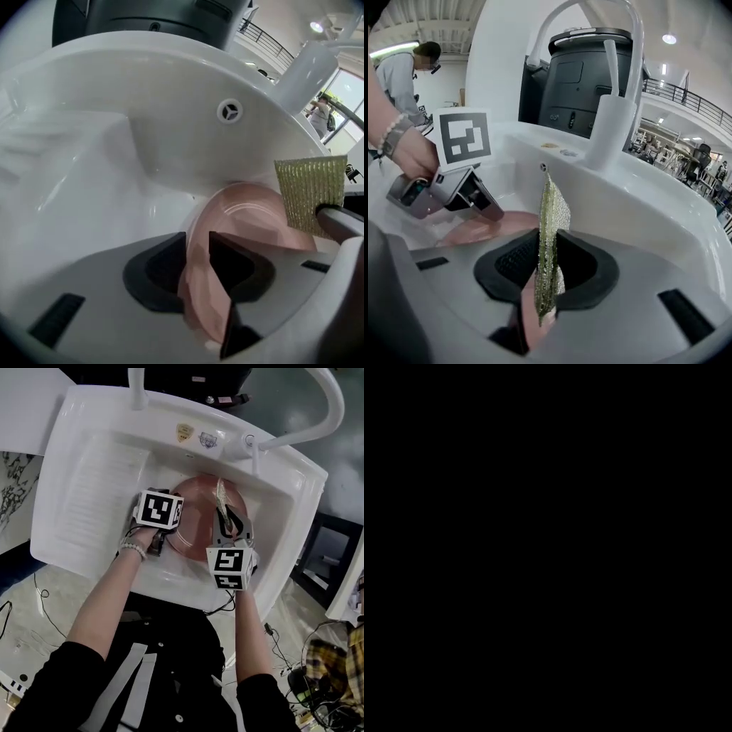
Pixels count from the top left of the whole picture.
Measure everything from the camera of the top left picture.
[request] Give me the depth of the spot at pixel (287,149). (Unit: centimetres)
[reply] 11.4 centimetres.
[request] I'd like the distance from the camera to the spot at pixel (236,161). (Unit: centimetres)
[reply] 13.5 centimetres.
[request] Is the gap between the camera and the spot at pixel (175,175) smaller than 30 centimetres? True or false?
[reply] True.
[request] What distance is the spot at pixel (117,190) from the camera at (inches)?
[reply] 3.5 inches.
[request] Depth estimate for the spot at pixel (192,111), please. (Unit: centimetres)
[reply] 9.2 centimetres.
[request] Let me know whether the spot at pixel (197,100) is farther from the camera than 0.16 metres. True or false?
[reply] False.
